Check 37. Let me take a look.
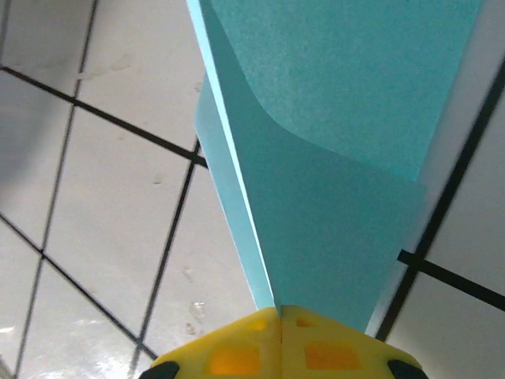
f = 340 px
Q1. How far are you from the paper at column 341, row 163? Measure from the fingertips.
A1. about 5.6 cm

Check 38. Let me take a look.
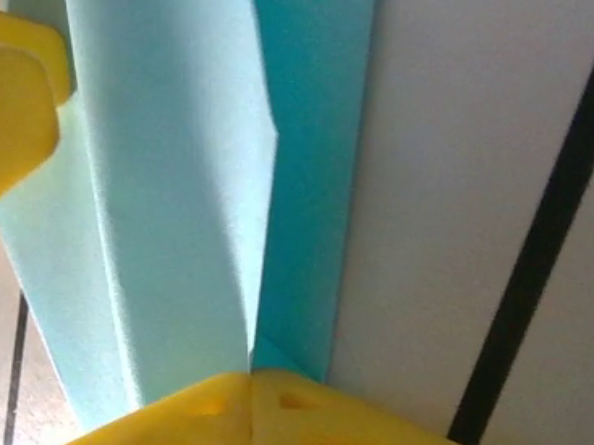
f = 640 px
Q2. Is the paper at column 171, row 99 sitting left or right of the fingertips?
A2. left

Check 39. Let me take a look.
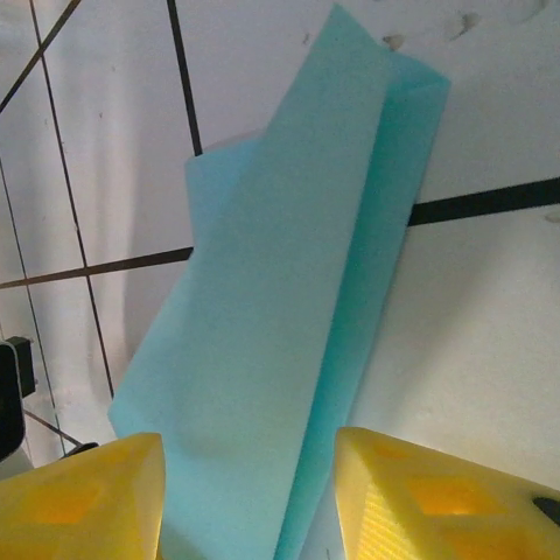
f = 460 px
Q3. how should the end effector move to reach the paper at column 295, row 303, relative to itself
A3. right 1.1 cm, then up 2.2 cm, then forward 2.4 cm

